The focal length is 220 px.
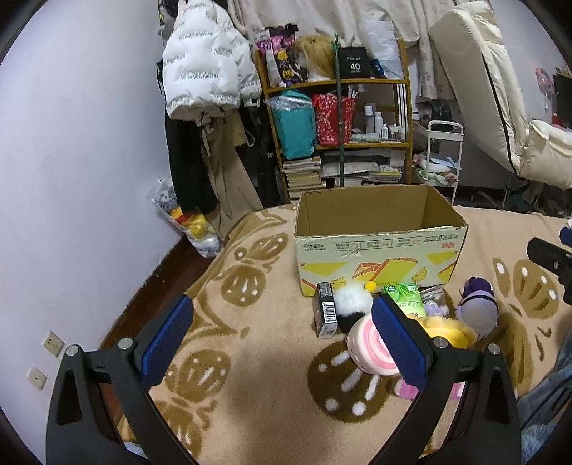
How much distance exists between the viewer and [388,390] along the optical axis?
0.631ft

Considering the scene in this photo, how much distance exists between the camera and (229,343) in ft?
0.976

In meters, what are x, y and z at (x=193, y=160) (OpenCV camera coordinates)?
(-0.395, -0.323, 0.885)

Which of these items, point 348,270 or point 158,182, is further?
point 158,182

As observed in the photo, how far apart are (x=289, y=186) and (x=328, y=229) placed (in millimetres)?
773

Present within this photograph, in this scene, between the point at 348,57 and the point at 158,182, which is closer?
the point at 348,57

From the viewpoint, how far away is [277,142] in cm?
102.3

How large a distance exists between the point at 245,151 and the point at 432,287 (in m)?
1.052

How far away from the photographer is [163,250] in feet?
3.609

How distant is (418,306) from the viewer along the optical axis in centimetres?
24.3

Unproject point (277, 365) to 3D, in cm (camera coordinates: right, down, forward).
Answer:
(-0.7, 17.2, 25.1)

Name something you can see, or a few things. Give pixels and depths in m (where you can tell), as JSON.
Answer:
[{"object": "small black carton", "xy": [325, 313], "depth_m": 0.255}, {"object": "purple plush", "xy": [479, 309]}, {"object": "open cardboard box", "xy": [379, 247], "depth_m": 0.256}, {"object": "pink-and-white striped plush", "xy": [366, 345], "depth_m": 0.199}, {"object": "yellow plush", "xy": [447, 331], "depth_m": 0.167}, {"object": "white-and-black fluffy plush", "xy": [352, 304], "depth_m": 0.255}]

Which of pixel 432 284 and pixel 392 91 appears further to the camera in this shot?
pixel 392 91

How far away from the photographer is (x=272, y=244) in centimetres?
47.2

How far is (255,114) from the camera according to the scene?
3.582ft

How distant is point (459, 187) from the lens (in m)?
1.156

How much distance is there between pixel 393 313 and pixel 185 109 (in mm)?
791

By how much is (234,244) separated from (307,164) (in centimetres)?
68.4
